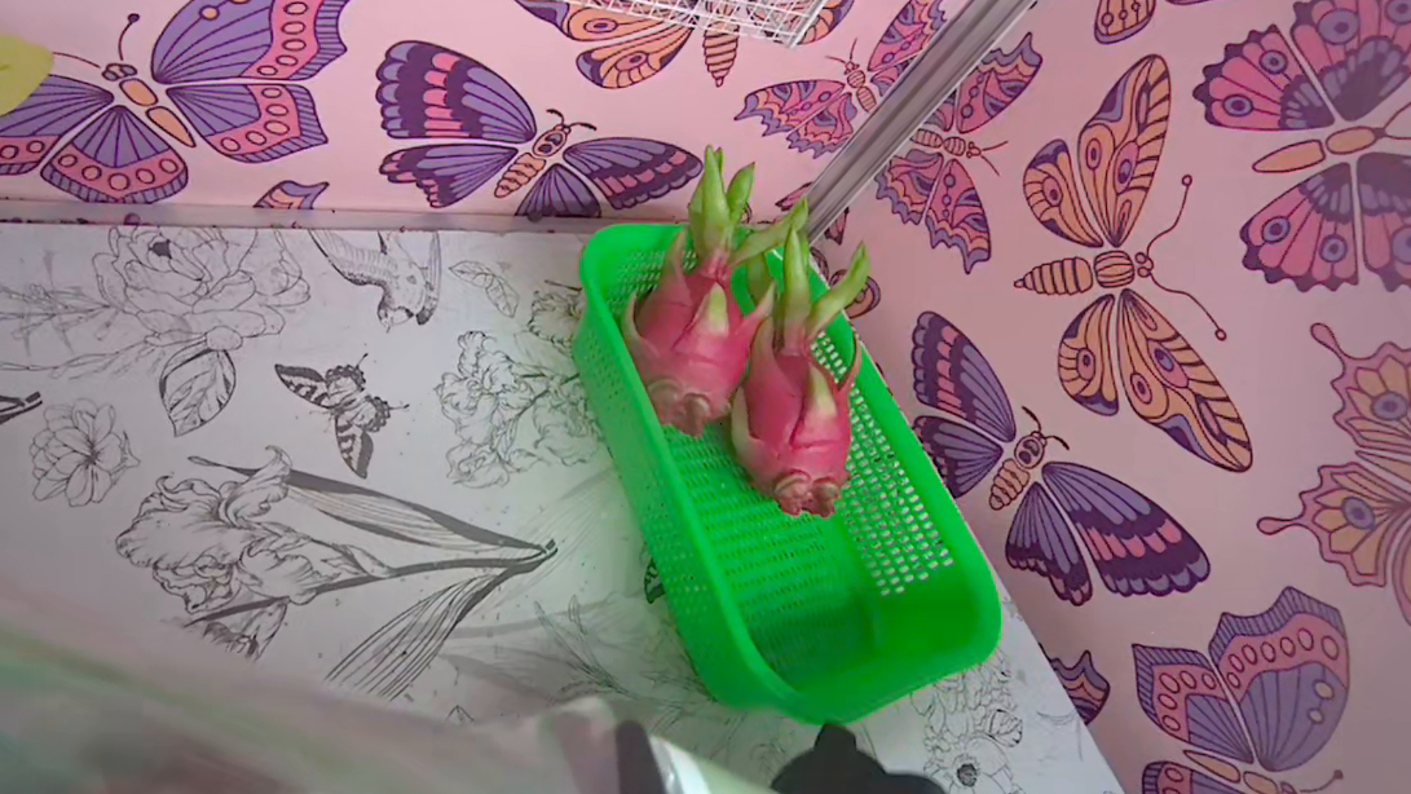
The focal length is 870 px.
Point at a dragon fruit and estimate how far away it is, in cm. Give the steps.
Pixel: (686, 326)
Edges: (662, 273), (763, 323)
Size in the image = sqrt((763 - 662)**2 + (323 - 273)**2) = 113 px
True size ~ 9.1 cm
Distance = focal length * true size / size in the image = 870 * 9.1 / 113 = 70.1 cm
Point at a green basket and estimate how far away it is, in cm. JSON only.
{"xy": [824, 611], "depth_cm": 69.2}
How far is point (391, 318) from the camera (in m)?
0.676
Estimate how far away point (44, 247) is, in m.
0.577
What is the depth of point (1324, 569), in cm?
65.3
